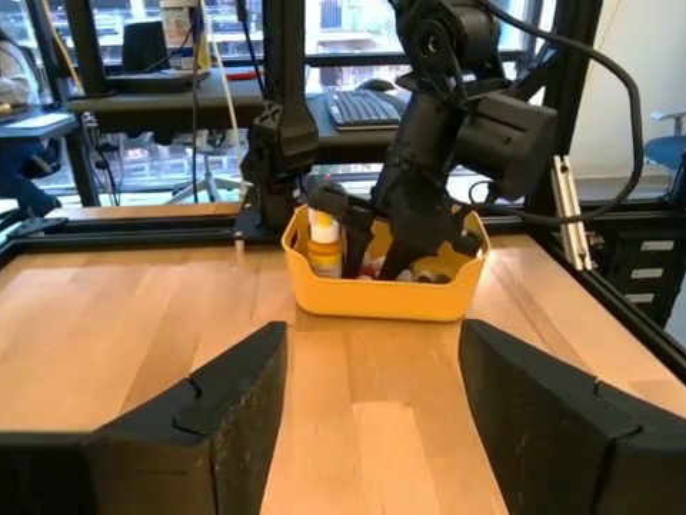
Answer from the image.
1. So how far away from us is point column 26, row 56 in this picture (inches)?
87.0 in
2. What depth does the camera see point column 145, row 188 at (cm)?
294.9 cm
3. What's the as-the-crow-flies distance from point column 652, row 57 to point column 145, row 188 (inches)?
128.4 in
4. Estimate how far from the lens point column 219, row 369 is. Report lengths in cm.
7.8 cm
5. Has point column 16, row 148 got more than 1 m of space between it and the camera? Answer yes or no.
Yes
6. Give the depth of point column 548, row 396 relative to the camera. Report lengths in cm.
7.1 cm
